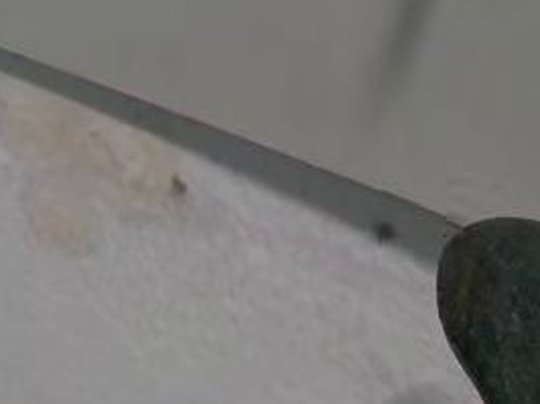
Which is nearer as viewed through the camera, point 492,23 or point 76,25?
point 492,23

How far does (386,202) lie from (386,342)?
0.026 metres

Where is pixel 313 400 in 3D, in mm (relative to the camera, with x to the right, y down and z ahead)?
(8, 39, 166)

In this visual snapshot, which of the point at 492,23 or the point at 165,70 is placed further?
the point at 165,70

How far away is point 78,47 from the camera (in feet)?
0.620

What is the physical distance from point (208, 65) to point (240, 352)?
6.2cm

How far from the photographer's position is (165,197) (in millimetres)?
183

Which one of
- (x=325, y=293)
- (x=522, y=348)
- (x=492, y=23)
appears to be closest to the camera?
(x=522, y=348)

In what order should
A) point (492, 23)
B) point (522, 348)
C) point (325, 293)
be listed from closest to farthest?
point (522, 348), point (492, 23), point (325, 293)

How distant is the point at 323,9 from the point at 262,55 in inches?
0.64

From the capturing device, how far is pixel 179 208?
0.591 ft

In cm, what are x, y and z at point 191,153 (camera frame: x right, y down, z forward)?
(-1.7, -1.0, 17.2)

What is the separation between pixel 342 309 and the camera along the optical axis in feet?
0.505

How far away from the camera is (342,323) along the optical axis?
0.155 meters

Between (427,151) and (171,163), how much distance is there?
0.065m

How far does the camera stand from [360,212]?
0.145 meters

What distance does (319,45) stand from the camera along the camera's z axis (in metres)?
0.140

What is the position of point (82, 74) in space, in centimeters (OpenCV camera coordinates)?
(-4.4, -3.0, 19.0)

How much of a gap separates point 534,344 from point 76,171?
0.462 ft

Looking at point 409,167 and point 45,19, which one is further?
point 45,19

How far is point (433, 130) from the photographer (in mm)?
130

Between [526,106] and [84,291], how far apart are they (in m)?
0.136

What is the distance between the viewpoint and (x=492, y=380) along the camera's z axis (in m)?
0.097
